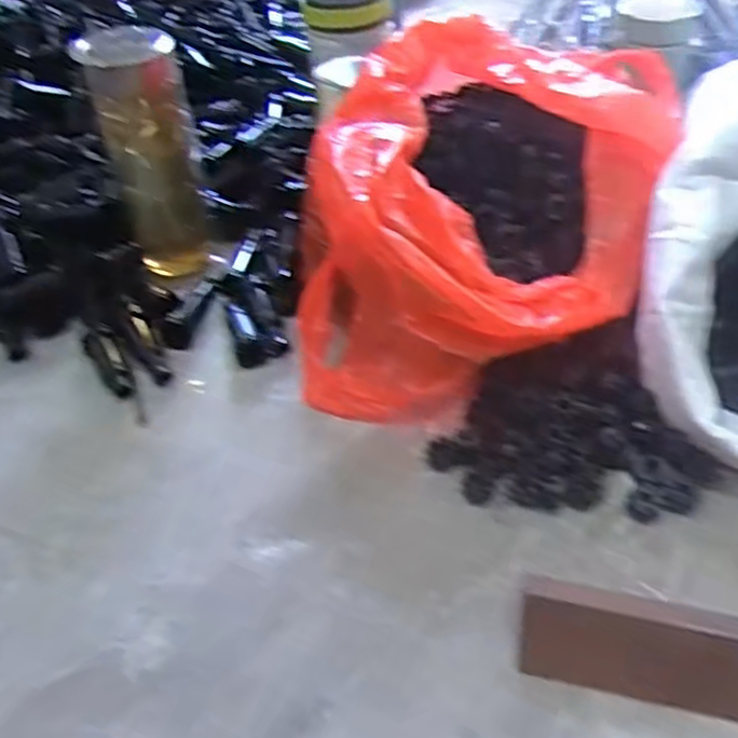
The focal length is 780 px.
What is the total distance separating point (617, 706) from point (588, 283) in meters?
0.253

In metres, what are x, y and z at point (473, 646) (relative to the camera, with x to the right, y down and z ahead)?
(0.051, 0.134, 0.383)

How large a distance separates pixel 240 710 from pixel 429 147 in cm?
38.4

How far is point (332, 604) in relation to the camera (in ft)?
1.326

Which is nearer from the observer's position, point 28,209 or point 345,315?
point 345,315

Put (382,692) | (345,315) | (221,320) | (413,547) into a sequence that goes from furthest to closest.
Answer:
(221,320) > (345,315) > (413,547) > (382,692)

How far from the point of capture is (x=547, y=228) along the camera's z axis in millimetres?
561

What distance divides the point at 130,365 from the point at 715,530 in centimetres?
37.1

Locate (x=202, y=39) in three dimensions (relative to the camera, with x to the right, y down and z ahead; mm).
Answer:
(-179, -355, 831)

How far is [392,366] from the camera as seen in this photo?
48.2cm

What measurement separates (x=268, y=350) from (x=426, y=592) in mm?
207

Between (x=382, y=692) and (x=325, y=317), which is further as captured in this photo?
(x=325, y=317)

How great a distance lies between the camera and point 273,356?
535 millimetres

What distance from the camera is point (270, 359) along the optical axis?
1.750ft

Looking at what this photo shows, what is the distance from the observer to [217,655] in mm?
394

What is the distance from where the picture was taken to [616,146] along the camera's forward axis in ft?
1.706

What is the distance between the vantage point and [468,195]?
0.578 m

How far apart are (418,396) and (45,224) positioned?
0.312 meters

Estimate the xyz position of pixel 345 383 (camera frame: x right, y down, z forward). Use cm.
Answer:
(-1.5, 0.9, 50.0)

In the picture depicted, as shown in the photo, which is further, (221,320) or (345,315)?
(221,320)

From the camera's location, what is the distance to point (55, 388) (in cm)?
52.6

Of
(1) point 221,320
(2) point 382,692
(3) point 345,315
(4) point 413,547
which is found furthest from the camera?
(1) point 221,320

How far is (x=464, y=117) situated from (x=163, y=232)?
0.244 meters
